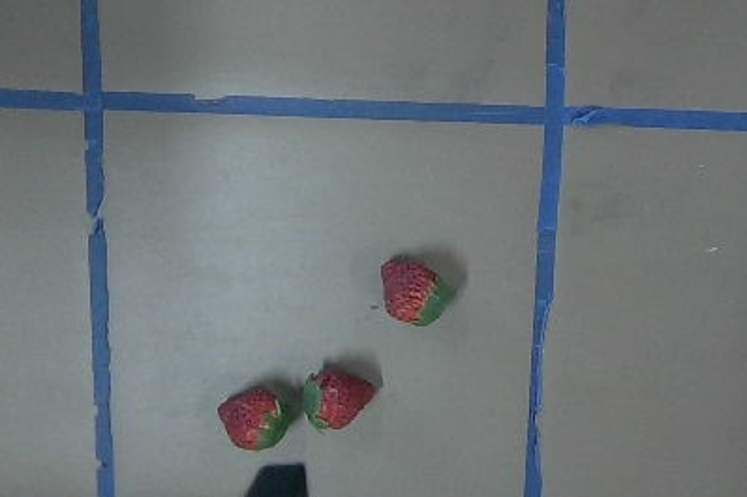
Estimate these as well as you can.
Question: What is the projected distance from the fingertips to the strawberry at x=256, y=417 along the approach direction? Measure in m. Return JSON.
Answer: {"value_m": 0.290}

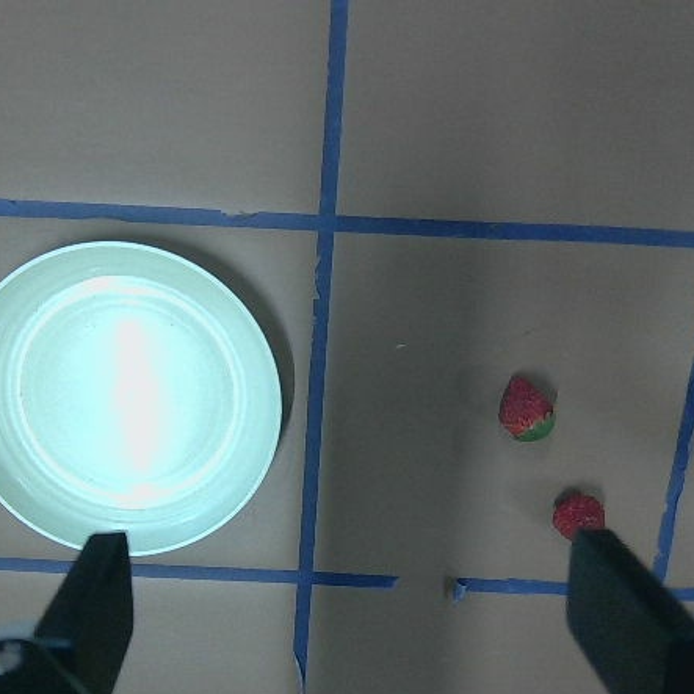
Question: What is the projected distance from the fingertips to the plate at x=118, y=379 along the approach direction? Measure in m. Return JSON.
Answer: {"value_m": 0.296}

